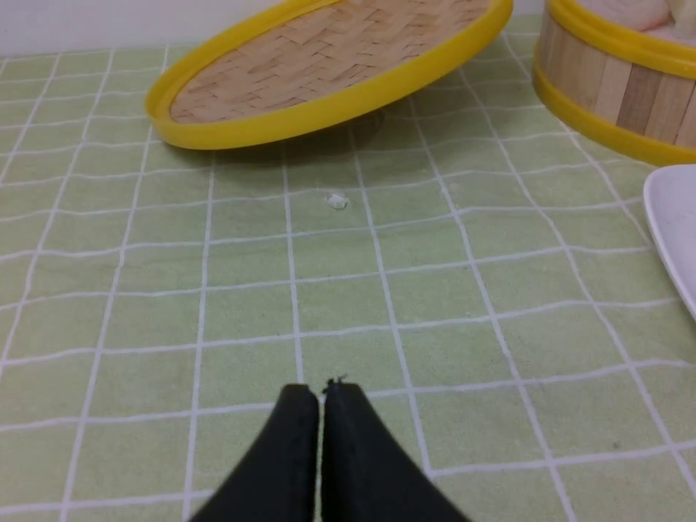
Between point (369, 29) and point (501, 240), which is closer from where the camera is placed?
point (501, 240)

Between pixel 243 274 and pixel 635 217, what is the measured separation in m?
0.22

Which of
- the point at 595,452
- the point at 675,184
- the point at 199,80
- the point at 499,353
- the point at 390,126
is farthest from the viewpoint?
the point at 199,80

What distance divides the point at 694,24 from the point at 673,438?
0.34 metres

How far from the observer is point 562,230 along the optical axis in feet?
1.19

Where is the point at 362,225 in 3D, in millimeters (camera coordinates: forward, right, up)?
(376, 8, 20)

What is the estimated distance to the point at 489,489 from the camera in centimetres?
25.2

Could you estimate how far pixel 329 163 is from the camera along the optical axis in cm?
42.5

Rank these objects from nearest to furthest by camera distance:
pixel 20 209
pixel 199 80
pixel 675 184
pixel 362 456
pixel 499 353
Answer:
pixel 362 456, pixel 499 353, pixel 675 184, pixel 20 209, pixel 199 80

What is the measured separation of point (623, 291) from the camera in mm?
330

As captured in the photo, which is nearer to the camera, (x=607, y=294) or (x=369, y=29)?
(x=607, y=294)

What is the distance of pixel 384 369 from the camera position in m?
0.30

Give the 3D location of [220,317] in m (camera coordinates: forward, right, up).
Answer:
(0.324, -0.064, -0.029)

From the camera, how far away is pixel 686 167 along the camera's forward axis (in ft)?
1.20

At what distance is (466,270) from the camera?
0.34 m

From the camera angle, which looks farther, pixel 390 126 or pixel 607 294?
pixel 390 126

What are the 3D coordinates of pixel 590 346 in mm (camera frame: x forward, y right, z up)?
(303, 109, -39)

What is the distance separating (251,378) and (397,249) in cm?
11.3

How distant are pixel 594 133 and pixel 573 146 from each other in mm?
16

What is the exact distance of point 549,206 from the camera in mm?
383

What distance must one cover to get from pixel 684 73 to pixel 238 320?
0.28m

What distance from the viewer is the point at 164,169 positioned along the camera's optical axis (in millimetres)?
429

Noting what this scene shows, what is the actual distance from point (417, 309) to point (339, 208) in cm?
9.2
